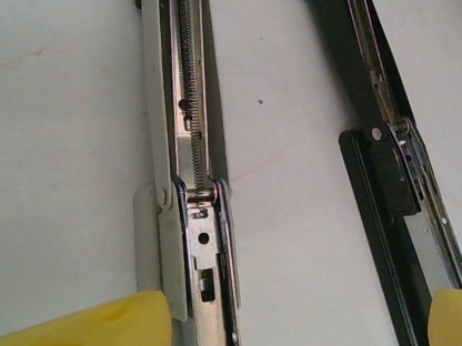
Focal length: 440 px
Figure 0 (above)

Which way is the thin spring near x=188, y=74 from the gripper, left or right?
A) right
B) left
B
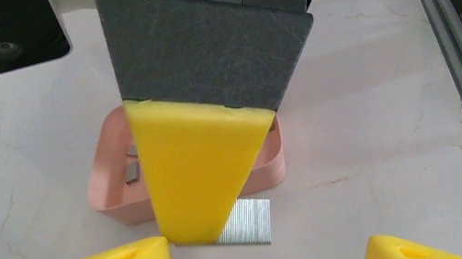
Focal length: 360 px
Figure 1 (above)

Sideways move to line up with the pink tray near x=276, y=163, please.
0.3 inches right
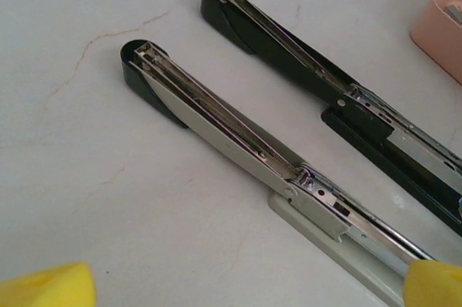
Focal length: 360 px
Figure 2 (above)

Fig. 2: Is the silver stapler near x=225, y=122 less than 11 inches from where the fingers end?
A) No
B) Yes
B
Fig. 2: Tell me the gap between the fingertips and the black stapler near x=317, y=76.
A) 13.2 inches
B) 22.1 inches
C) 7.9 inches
C
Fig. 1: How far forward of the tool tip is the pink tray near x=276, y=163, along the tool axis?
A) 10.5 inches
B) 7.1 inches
B
